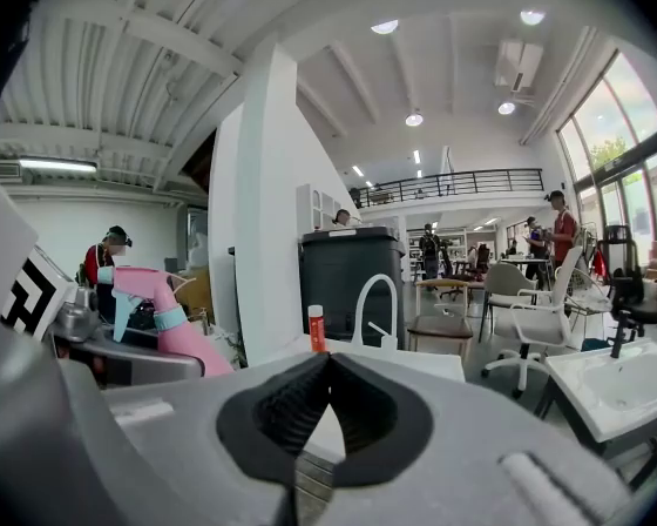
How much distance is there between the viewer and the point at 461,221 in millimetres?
5111

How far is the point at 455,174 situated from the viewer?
4761 mm

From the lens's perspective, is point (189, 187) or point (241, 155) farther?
point (189, 187)

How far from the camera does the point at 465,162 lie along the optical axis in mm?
4559

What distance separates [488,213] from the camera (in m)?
4.506

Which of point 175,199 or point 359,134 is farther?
point 359,134

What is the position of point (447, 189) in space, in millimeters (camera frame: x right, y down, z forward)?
(3873, -2403, 4956)

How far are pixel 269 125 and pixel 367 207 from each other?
18.175 feet

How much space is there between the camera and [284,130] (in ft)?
2.750

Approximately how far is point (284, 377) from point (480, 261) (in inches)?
241.67

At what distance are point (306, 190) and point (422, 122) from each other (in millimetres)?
5228

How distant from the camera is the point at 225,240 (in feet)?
4.957

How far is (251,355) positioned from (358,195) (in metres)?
6.399

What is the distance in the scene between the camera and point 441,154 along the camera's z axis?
4.892 metres

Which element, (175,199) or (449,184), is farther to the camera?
(449,184)

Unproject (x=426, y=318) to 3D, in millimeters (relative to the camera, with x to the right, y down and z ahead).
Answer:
(739, 417, 1207)

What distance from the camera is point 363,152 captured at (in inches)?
212.95

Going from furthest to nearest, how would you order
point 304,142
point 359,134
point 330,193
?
point 359,134 → point 330,193 → point 304,142

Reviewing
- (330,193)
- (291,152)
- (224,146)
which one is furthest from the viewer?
(330,193)

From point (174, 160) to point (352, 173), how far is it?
563.7 centimetres

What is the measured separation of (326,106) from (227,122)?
4.442 meters

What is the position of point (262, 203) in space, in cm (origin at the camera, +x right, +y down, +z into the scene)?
(-28.5, -25.7, 72.0)

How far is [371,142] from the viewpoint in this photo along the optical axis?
5.219 meters
